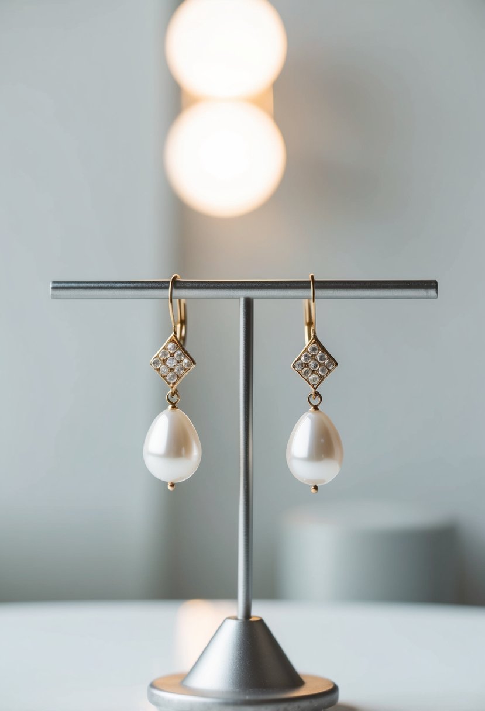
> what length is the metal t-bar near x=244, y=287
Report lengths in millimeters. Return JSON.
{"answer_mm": 69}
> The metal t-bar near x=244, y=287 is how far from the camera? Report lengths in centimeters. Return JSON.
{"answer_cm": 21.7}
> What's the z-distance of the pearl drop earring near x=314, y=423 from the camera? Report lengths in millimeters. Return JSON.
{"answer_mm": 213}
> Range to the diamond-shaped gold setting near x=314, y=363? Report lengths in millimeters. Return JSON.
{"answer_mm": 216}
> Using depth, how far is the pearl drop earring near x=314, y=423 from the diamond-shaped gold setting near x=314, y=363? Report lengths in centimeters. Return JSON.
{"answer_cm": 1.1}
